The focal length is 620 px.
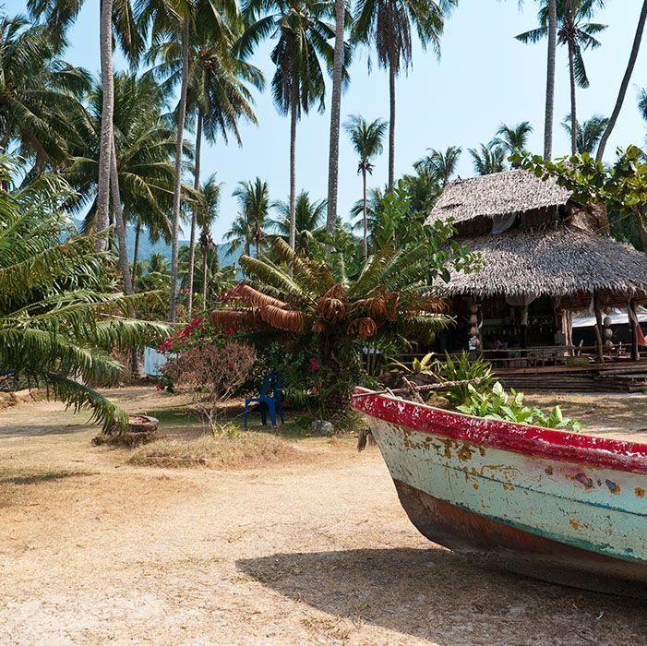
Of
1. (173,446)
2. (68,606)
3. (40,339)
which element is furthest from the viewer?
(173,446)

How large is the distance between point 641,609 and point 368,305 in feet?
23.5

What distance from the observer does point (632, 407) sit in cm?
1393

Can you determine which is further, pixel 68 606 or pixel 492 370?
pixel 492 370

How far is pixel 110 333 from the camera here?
729 centimetres

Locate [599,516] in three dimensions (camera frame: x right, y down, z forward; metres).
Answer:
(1.49, 1.04, 3.35)

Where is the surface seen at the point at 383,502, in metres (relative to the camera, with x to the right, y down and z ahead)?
(0.62, 1.85, 6.40)

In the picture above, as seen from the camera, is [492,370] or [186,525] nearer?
[186,525]

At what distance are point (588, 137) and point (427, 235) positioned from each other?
36.0 meters

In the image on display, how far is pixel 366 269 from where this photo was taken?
445 inches

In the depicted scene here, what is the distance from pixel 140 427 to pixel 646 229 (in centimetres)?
874

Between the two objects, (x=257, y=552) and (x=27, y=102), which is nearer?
(x=257, y=552)

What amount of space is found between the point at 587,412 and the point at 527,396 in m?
3.15

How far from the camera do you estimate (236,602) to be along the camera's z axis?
386 cm

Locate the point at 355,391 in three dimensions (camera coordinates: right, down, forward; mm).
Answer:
(257, 547, 4945)

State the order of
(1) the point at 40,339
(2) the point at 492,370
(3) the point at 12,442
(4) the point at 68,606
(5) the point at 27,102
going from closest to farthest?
(4) the point at 68,606 → (1) the point at 40,339 → (3) the point at 12,442 → (2) the point at 492,370 → (5) the point at 27,102

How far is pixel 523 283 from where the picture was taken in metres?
16.8

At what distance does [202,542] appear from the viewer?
16.8ft

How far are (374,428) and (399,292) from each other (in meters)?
6.63

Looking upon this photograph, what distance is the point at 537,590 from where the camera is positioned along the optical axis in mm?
4023

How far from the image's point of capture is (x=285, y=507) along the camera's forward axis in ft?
20.5

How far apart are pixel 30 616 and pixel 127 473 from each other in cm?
421

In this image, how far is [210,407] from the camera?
10523mm
